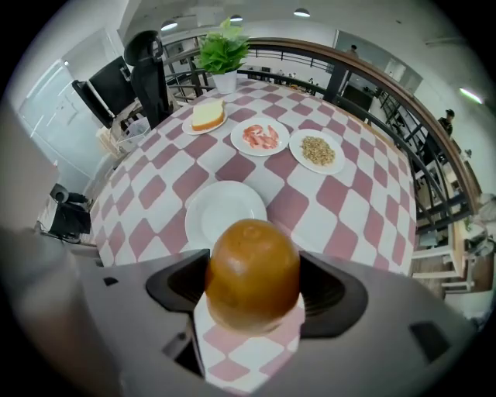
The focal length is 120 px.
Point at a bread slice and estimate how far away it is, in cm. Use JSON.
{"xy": [207, 116], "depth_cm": 30.0}
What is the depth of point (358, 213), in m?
0.207
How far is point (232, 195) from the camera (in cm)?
22.8
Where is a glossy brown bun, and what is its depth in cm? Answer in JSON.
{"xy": [252, 271], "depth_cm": 5.8}
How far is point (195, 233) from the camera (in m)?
0.200
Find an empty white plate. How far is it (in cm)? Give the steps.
Position in the image: (225, 211)
Edge pixels: (185, 231), (256, 192)
Apparent size = √((256 − 185)² + (231 − 192)²) = 81 px
Actual size ≈ 15.6 cm
Depth = focal length × actual size ÷ apparent size = 120 × 15.6 ÷ 81 = 23.1 cm
